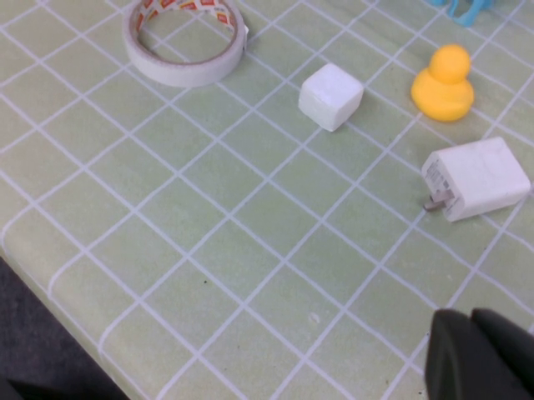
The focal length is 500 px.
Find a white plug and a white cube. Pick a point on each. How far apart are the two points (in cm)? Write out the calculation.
White plug: pixel (476, 178), depth ≈ 34.2 cm
White cube: pixel (331, 96), depth ≈ 37.1 cm
Gap in the image plane ≈ 11.2 cm
Depth gap = 37.1 − 34.2 = 2.9 cm
Straight-line distance = √(gap in the image plane² + depth gap²) = √(11.2² + 2.9²) = 11.6 cm
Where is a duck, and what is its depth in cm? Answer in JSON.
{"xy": [443, 82], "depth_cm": 38.6}
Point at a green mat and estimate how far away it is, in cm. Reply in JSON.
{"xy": [249, 216], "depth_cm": 35.0}
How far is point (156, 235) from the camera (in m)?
0.337
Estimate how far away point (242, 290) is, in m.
0.322
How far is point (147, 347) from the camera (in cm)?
30.0
